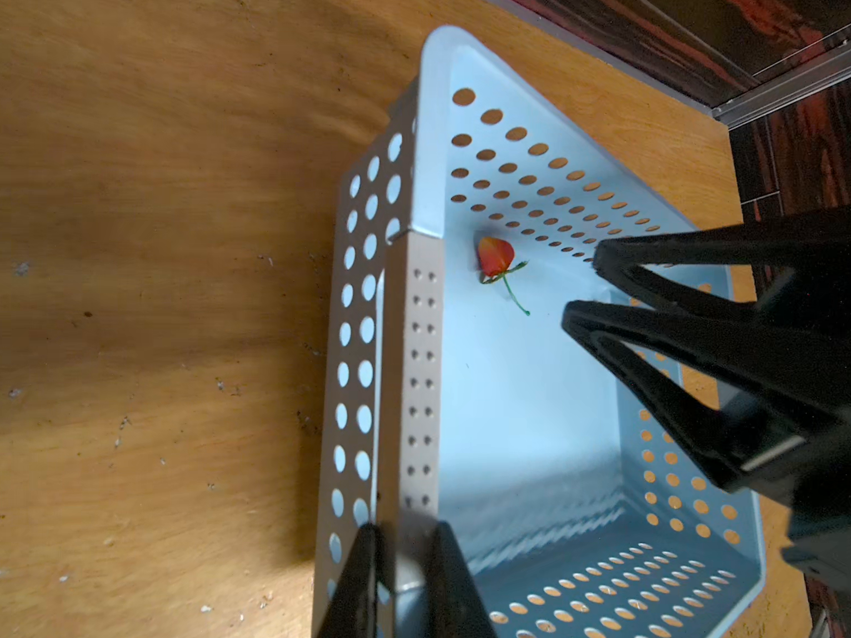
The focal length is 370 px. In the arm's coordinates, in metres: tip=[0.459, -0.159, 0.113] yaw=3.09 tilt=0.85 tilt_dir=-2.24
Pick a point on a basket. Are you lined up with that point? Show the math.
Basket: at (482, 429)
Spot straight below the gripper: (390, 535)
Error right in the image: about 0.112 m
Error up in the image: about 0.017 m
Image right, in the arm's axes = (cos(yaw), sin(yaw)) = (cos(3.09), sin(3.09)) = (-0.999, 0.052)
Image up, in the arm's axes = (-sin(yaw), cos(yaw)) = (-0.052, -0.999)
Move = error right * image right + error up * image up = 0.112 * (-0.999, 0.052) + 0.017 * (-0.052, -0.999) = (-0.113, -0.011) m
New position = tip + move = (0.459, -0.159) + (-0.113, -0.011) = (0.346, -0.170) m
Length of the move = sqrt((-0.113)^2 + (-0.011)^2) = 0.114 m
Lined up (within 0.02 m)? 0.114 >= 0.02, so no
